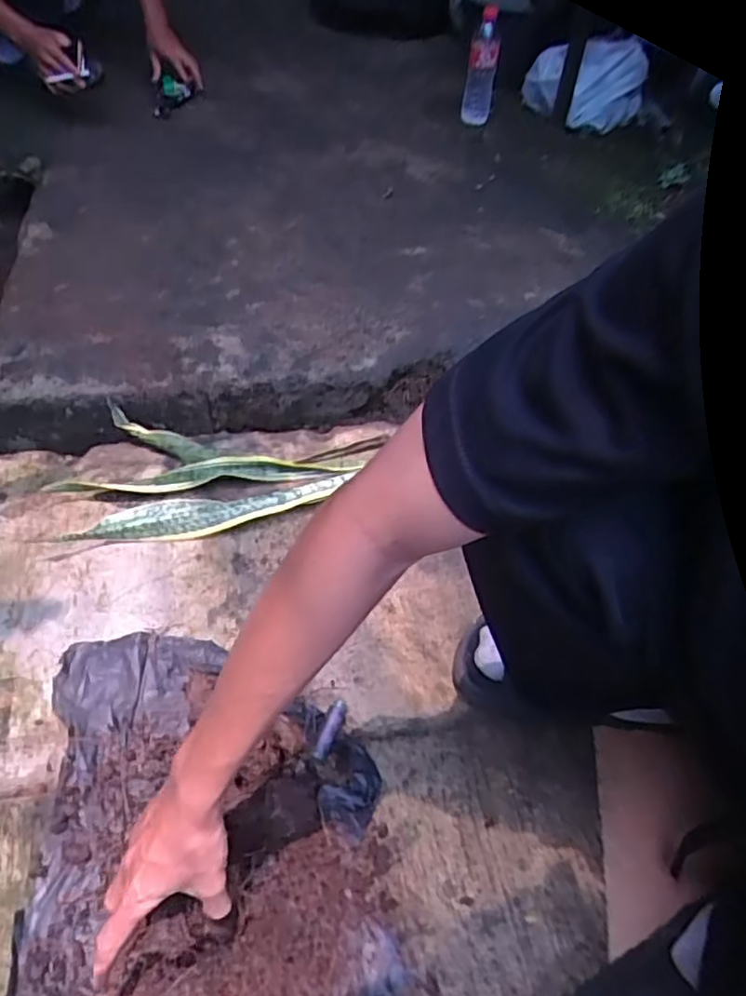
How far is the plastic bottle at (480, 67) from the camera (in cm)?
131.5
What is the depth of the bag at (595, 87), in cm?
137.4
